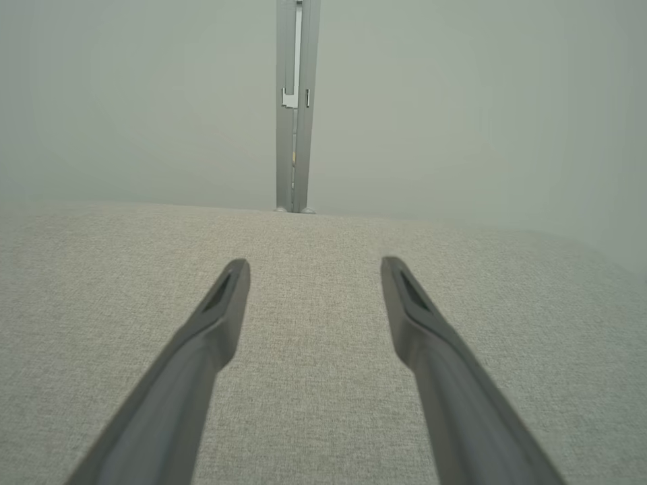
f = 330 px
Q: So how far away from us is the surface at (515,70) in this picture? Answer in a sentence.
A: That's 665 mm.
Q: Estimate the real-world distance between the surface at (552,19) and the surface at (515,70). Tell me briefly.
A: 101 mm or so.
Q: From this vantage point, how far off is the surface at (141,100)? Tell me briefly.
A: Around 673 mm.
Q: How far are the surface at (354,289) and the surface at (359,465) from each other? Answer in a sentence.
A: That's roughly 155 mm.
